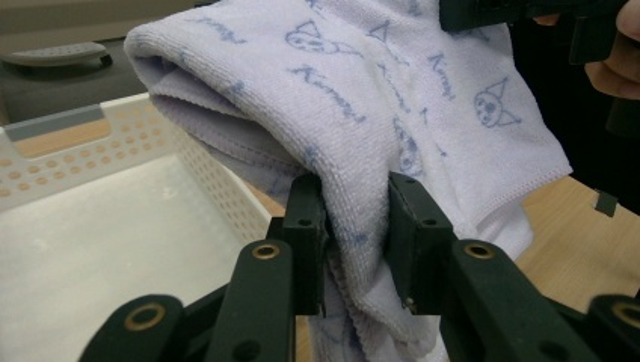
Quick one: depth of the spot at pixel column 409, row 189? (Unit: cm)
About 8.7 cm
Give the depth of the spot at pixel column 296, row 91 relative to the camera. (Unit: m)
About 0.085 m
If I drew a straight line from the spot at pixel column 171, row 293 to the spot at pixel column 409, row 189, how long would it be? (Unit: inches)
About 10.6 in
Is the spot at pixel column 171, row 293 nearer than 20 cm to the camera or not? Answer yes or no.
No
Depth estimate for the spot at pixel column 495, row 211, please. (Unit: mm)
About 159 mm
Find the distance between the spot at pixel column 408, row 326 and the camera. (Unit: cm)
About 9.1 cm
